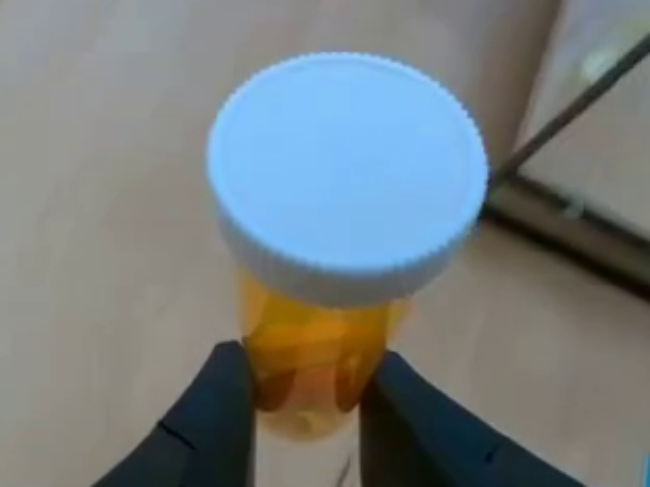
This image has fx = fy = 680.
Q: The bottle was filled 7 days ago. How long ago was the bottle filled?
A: 7 days ago
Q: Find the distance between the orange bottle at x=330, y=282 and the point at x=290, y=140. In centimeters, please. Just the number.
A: 1.6
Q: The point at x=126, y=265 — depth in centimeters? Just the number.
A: 27.9
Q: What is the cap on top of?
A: The bottle
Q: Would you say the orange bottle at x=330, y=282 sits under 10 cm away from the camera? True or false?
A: True.
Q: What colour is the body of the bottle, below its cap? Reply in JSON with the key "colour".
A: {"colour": "orange"}
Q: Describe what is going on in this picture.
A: Two dark gripper fingers are holding a see-through orange bottle with a pale, ridged round cap. Behind it is a light tan surface, and a dark-edged object is partly in view on the right.
